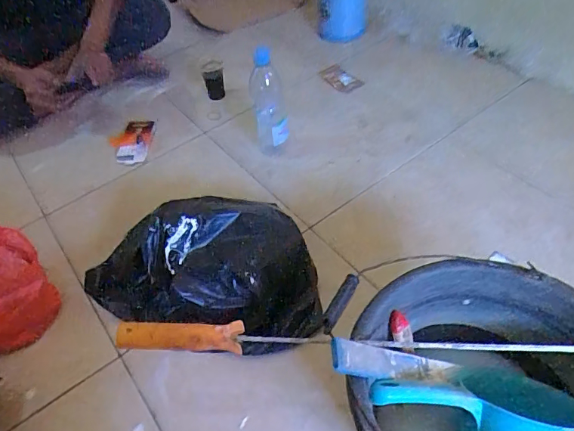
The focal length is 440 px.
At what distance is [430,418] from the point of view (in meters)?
0.501

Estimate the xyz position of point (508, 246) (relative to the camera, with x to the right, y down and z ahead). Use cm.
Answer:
(40.5, 5.7, 80.1)

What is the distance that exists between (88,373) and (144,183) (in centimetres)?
44.7

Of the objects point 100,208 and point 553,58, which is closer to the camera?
point 100,208

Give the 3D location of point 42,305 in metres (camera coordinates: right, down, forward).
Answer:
(-0.407, 0.150, 0.730)

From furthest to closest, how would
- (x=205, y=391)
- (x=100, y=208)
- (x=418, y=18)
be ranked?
(x=418, y=18), (x=100, y=208), (x=205, y=391)

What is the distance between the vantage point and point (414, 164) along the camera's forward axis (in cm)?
92.7

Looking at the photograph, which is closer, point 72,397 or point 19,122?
point 72,397

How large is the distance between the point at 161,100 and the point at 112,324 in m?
0.672

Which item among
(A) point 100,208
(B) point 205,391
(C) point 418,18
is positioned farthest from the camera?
(C) point 418,18

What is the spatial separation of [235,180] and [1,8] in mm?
708

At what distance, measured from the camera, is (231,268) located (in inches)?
26.89

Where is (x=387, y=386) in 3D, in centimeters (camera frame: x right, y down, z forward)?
(10.3, 17.4, 44.8)

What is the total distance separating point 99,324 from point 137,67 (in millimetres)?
727

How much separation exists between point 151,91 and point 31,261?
63.3cm

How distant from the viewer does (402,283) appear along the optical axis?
52.2 cm

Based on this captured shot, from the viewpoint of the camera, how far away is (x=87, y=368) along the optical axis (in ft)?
2.248

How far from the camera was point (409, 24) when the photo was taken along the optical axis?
3.682ft

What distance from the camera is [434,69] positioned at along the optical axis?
43.29 inches

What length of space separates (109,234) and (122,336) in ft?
1.709

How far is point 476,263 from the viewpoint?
0.518 m

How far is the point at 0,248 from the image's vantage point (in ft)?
2.327

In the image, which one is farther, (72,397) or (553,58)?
(553,58)
